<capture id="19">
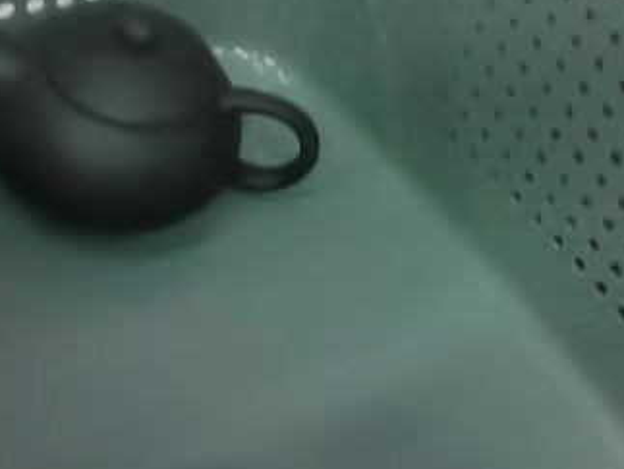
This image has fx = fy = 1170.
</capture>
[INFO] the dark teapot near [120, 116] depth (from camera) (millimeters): 347
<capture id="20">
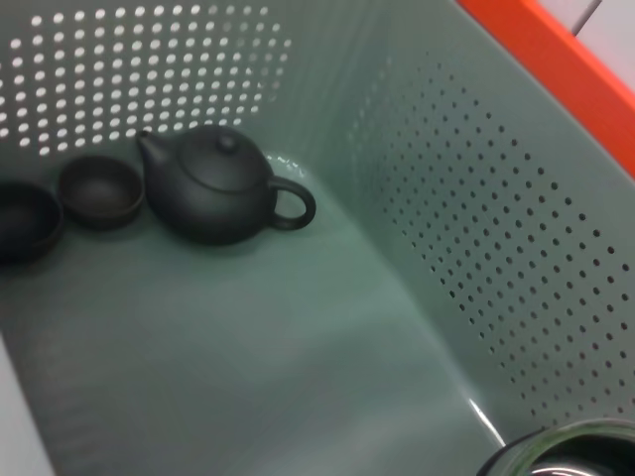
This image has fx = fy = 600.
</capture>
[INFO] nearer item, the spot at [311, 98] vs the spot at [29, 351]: spot at [29, 351]
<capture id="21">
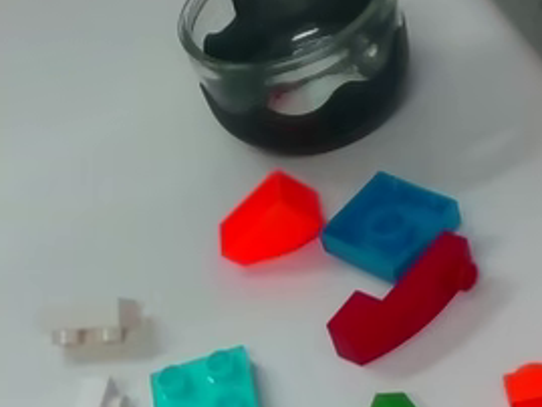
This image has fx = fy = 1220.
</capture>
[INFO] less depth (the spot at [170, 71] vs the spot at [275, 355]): spot at [275, 355]
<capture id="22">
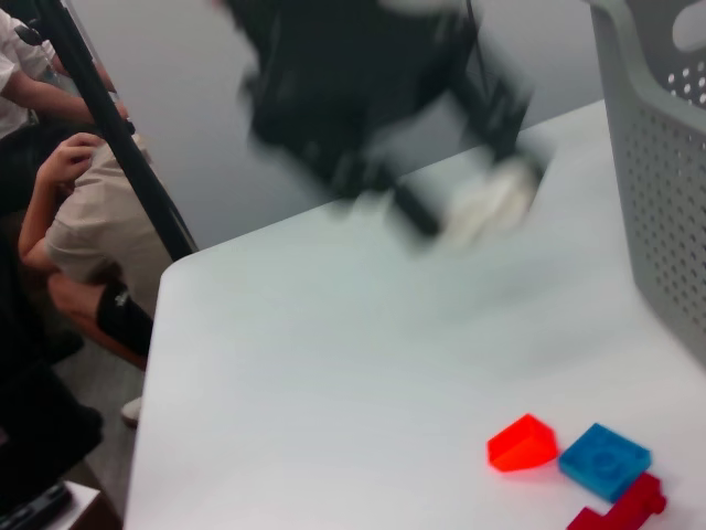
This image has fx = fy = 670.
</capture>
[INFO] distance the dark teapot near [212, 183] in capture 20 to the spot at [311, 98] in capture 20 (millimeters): 102
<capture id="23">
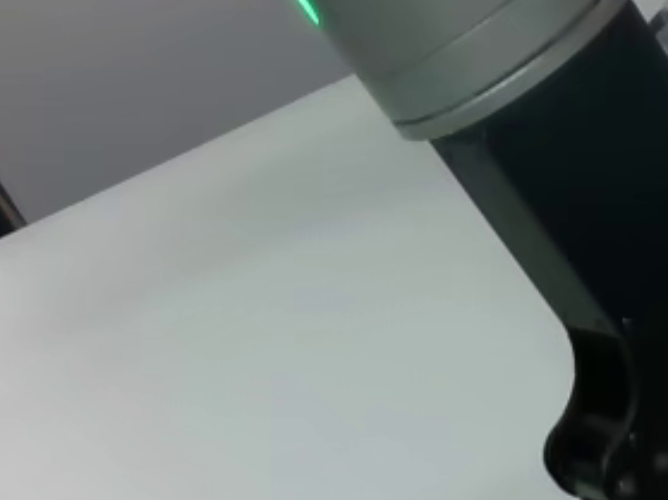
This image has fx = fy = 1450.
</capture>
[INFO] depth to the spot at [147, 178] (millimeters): 713
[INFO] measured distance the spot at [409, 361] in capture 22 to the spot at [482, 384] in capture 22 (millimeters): 58
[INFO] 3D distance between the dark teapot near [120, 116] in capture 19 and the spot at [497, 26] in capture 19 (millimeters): 121
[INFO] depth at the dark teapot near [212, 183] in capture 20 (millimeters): 351
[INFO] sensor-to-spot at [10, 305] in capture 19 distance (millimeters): 355
